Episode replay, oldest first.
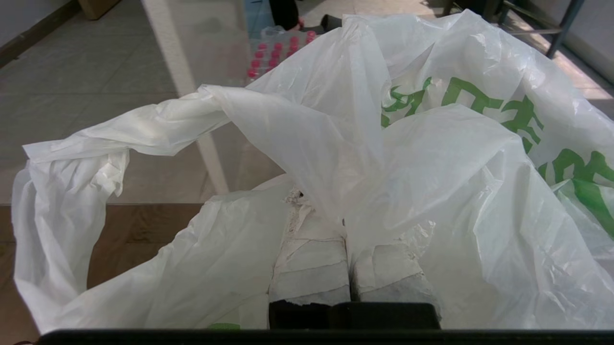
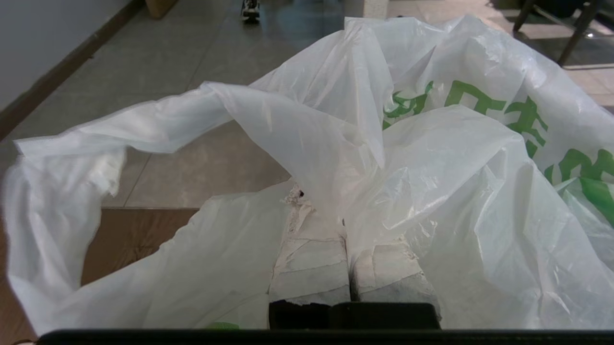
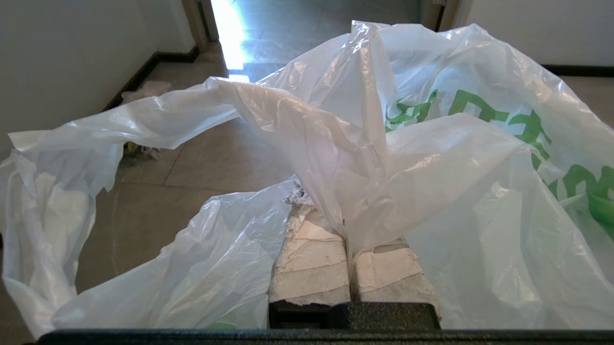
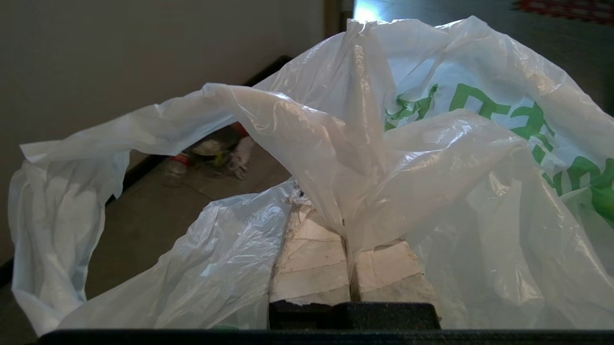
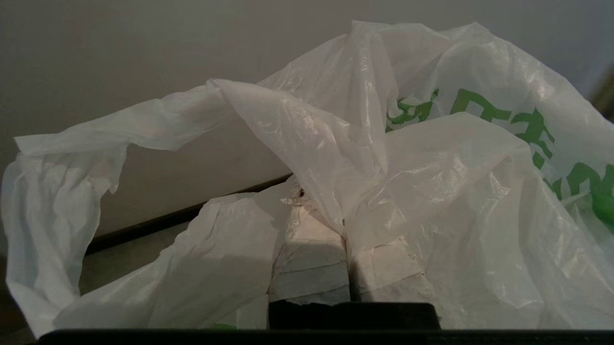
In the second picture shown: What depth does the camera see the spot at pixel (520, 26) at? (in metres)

1.724

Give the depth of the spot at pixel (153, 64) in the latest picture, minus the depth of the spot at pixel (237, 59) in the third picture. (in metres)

-0.958

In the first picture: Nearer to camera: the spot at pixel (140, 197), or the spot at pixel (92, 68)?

spot at pixel (140, 197)

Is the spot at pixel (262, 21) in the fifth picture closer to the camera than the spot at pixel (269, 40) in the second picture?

Yes

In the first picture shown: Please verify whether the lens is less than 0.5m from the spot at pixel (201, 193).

No

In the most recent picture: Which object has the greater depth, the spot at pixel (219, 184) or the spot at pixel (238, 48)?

spot at pixel (219, 184)

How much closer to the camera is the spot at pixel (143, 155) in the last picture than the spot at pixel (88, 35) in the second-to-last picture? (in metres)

0.309

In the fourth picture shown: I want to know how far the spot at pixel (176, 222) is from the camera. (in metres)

0.913

